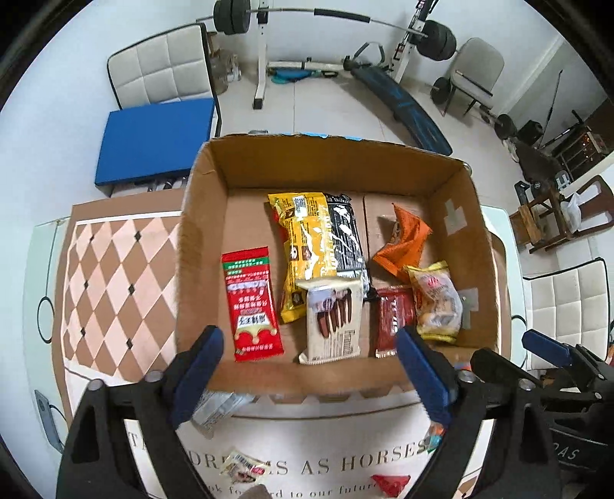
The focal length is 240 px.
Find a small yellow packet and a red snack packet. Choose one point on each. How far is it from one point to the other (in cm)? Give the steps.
Small yellow packet: pixel (438, 300), depth ≈ 25.0 cm
Red snack packet: pixel (256, 336), depth ≈ 26.2 cm
Gap across the image ≈ 21.9 cm
Depth gap = 26.2 - 25.0 = 1.2 cm
Straight-line distance = √(gap across the image² + depth gap²) = √(21.9² + 1.2²) = 21.9 cm
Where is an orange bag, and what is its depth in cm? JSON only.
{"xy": [403, 250], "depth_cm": 27.2}
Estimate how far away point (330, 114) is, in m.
1.34
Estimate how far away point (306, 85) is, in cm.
141.5
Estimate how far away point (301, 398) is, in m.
0.27
